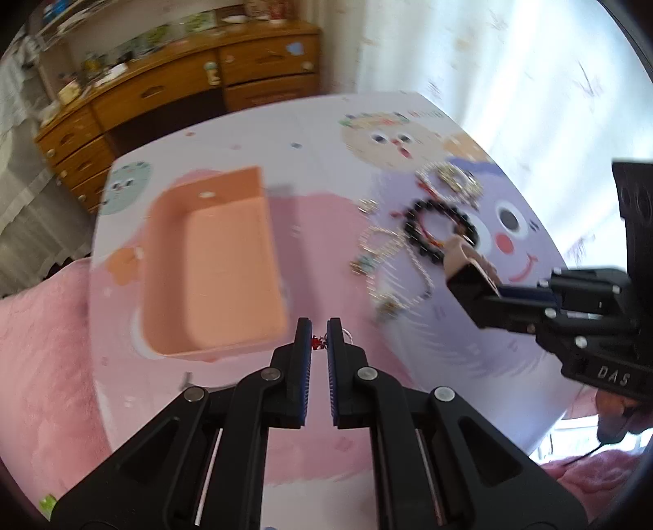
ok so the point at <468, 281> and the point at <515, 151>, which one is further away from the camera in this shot the point at <515, 151>
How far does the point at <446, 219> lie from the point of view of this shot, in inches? 11.0in
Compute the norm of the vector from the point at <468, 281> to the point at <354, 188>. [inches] 7.7in
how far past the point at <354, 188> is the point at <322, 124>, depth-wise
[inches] 2.6in
